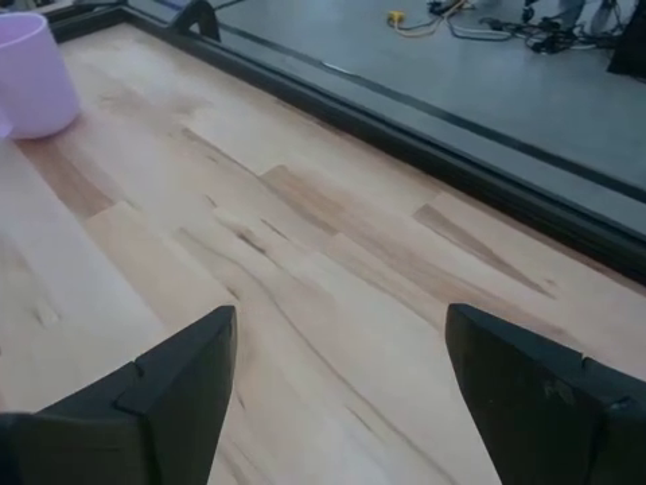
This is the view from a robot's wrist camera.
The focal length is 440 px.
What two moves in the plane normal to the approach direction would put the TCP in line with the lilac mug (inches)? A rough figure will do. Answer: left by 10; up by 3
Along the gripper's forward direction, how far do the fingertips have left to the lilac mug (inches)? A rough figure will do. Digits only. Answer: 11
